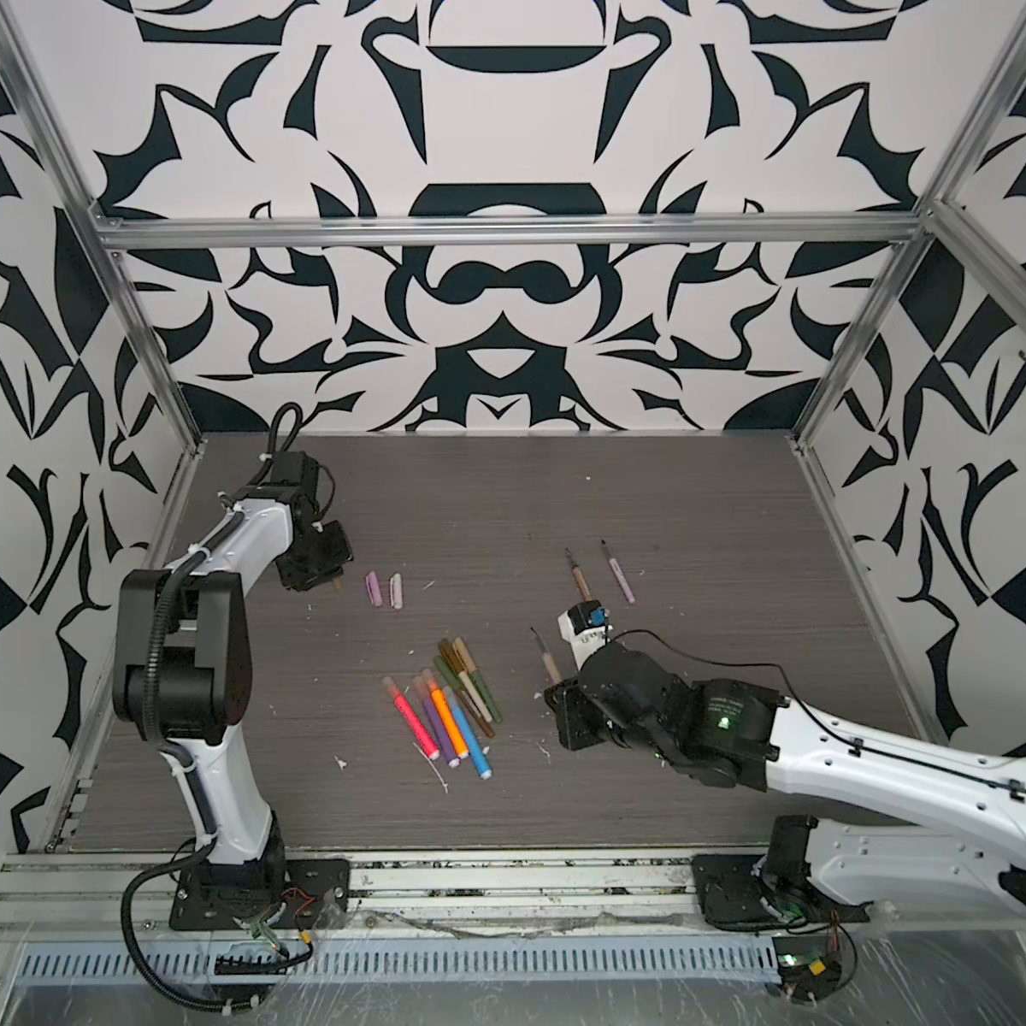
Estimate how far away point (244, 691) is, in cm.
56.4
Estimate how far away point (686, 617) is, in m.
1.00
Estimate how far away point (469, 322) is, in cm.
109.7
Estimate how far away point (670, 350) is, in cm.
114.5
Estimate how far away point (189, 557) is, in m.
0.57
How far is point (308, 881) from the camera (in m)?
0.76
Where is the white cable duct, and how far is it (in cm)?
(335, 958), 71.6 cm
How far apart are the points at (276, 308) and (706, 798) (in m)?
0.96
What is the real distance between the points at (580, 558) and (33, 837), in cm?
84.6
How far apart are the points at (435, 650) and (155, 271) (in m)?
0.73
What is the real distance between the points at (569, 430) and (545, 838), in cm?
74.0
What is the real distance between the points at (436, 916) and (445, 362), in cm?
83.2
